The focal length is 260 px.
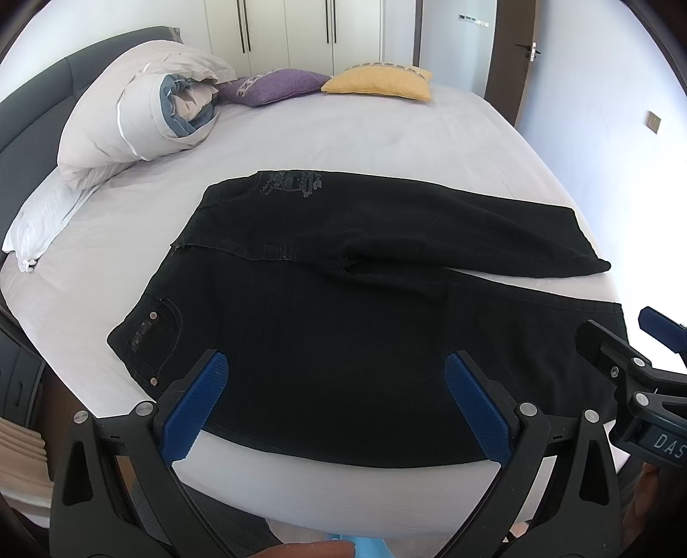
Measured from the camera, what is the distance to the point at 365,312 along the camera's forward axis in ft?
1.252

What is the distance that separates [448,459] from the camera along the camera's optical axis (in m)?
0.266

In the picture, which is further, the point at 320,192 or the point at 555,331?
the point at 320,192

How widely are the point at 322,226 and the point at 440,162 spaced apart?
0.419m

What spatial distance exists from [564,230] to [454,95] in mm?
1123

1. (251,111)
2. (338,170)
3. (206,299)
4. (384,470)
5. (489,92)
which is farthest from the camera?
(489,92)

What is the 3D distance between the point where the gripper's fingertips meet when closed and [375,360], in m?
0.232

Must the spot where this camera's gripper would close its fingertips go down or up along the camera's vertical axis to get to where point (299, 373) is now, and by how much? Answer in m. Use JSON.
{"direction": "down", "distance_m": 0.086}

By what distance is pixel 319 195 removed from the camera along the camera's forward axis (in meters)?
0.511

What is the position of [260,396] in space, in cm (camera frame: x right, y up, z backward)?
(-10.1, -14.9, -31.8)

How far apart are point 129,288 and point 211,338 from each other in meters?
0.283

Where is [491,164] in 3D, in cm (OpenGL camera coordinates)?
(46.6, 35.6, -65.2)

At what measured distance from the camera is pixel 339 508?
244 mm

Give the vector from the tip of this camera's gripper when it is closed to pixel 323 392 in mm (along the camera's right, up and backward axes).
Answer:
(-18, -107, -192)

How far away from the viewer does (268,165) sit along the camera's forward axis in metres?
0.648

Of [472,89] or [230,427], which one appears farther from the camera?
[472,89]

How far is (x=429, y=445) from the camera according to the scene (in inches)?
10.98

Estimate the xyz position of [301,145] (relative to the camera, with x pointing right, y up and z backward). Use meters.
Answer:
(-0.104, 0.400, -0.702)

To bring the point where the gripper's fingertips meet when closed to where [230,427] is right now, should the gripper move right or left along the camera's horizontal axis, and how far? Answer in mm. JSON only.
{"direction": "left", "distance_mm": 139}

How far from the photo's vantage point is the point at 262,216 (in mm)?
494

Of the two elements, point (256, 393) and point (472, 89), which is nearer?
point (256, 393)

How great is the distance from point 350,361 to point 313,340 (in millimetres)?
60

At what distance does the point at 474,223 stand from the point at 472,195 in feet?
0.356

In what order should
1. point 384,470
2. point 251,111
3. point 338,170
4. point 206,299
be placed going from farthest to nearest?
point 251,111, point 338,170, point 206,299, point 384,470

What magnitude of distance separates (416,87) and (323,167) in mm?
748

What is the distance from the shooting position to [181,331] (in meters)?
0.357

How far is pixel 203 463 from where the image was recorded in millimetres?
271
